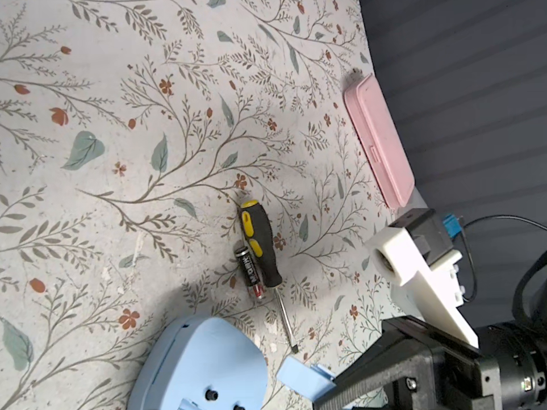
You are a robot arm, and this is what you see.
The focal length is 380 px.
> Say which is nearer to the lens: the surface at (114, 394) or the surface at (136, 14).
The surface at (114, 394).
> Which object lies further away from the lens, the surface at (250, 220) or the surface at (186, 318)?
The surface at (250, 220).
> Looking at this photo, what's the depth of the surface at (348, 357) (inches)?
Around 18.1 in.
> distance from camera to the surface at (475, 51) (inches)?
Around 24.3 in.
> Checking: how far is the surface at (42, 376) from my camera right now (inches)?
Around 8.8 in.
> what's the real distance the surface at (114, 394) to the surface at (250, 220)
[inches]
Around 6.6 in.
